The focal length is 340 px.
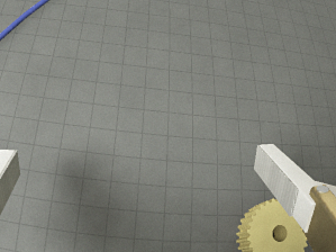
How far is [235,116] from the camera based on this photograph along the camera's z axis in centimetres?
21.1

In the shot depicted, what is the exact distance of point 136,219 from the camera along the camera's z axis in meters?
0.17

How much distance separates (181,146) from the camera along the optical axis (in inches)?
7.71

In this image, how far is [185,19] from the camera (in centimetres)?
23.4

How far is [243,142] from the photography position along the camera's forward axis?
0.20m

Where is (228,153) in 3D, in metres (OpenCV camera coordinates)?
(0.036, 0.017, 0.200)

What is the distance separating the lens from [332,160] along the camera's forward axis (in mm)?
214

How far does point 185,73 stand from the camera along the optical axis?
8.49 inches

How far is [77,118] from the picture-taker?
0.19m

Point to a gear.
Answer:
(262, 240)

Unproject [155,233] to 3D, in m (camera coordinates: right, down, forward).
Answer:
(-0.005, 0.057, 0.174)
